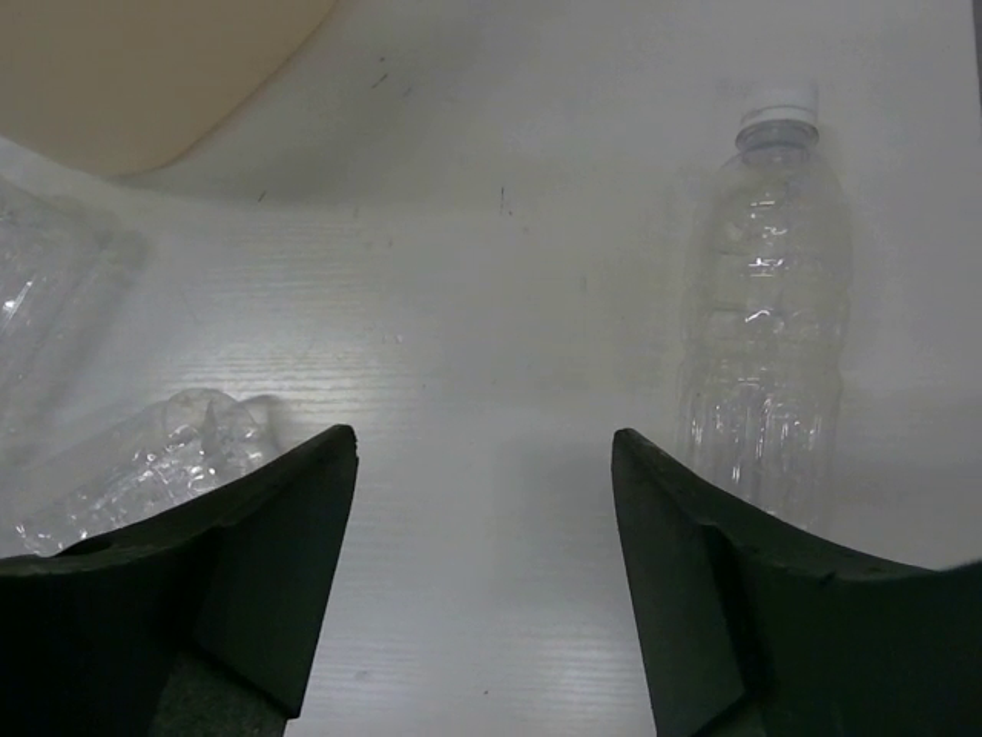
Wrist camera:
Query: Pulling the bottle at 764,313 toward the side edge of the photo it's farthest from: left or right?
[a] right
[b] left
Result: b
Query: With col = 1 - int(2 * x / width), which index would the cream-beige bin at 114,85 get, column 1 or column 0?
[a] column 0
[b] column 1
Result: b
